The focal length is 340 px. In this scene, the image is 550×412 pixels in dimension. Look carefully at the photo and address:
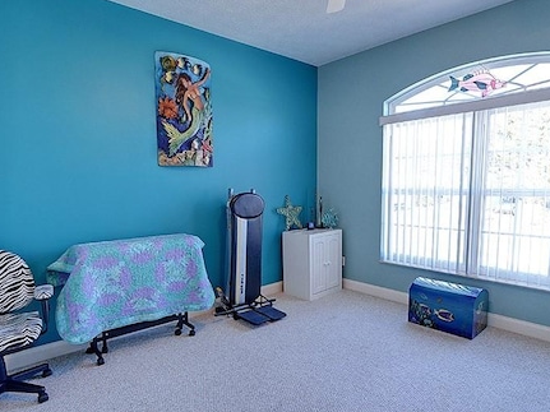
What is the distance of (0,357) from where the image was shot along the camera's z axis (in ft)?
6.50

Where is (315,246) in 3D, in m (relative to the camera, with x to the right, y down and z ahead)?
(0.47, 0.48, 3.89)

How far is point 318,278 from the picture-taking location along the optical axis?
3.95 meters

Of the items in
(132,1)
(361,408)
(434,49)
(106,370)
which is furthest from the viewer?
(434,49)

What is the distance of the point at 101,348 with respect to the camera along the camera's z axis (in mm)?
2697

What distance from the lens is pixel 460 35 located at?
10.6 feet

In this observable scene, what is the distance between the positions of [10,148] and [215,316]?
2235 millimetres

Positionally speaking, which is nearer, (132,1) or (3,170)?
(3,170)

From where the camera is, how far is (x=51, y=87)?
2581mm

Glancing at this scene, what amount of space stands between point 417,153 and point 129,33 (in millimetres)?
2984

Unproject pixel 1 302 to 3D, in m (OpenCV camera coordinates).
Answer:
(-1.79, 0.64, 2.16)

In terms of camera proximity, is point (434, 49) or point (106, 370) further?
point (434, 49)

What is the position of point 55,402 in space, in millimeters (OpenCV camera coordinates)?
(-1360, 1223, 2019)

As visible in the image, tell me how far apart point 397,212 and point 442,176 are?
0.61 meters

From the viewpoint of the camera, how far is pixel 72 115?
2.67 meters

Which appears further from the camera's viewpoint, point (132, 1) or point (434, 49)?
point (434, 49)

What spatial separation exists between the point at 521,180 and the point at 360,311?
6.18ft

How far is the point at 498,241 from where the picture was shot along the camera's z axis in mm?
3085

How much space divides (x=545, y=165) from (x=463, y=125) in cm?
75

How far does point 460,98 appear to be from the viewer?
10.9 feet

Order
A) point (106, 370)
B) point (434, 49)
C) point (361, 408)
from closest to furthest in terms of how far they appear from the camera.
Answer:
point (361, 408) < point (106, 370) < point (434, 49)

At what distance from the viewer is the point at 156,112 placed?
10.2ft

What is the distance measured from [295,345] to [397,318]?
1180 millimetres
